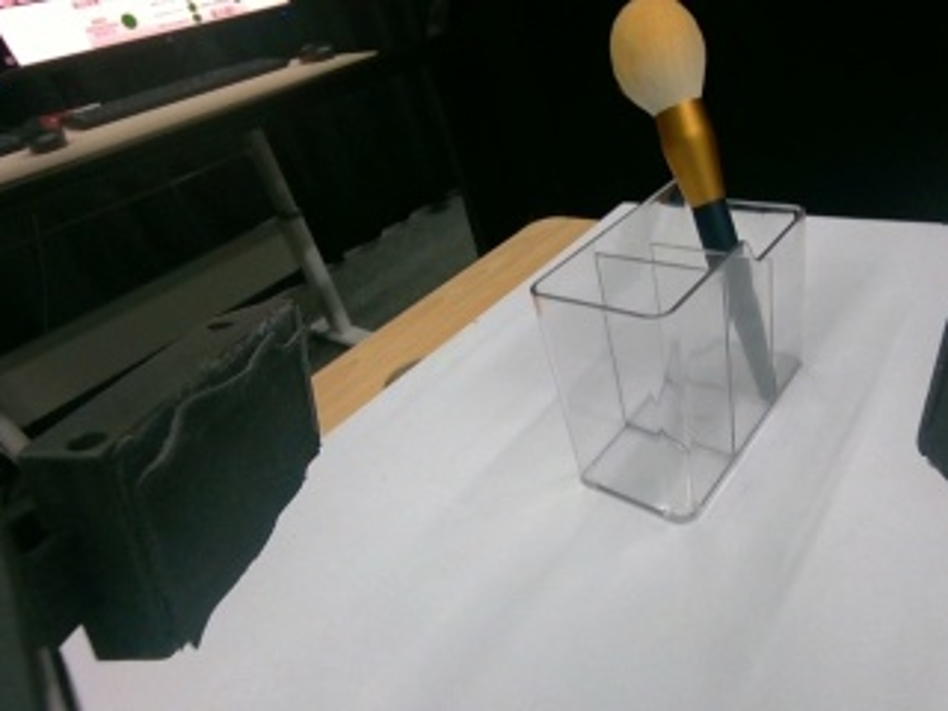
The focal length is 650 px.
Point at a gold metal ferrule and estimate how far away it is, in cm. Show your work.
Location: (688, 137)
Edges: (676, 104), (708, 199)
Size in the image = √((708 − 676)² + (199 − 104)²) = 100 px
True size ≈ 4.5 cm
Depth = focal length × true size / size in the image = 650 × 4.5 / 100 = 29.2 cm
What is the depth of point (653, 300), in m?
0.269
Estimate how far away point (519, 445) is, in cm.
33.1
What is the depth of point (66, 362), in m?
1.408
